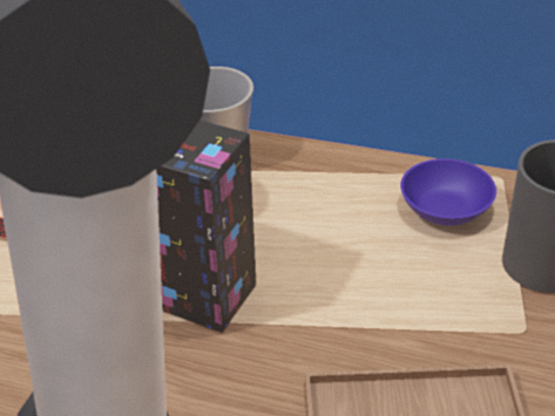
1. Is the camera closer to the point at column 44, row 280 than to the bowl at pixel column 447, row 191? Format: JSON
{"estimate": true}
2. In the actual world, the point at column 73, row 308 is how far from the bowl at pixel column 447, row 191, in inches? Round it. Format: JSON
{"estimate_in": 22}
3. How far into the scene is the point at column 44, row 114, counting from the camera, in inches? Round it. Format: JSON
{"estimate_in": 15}
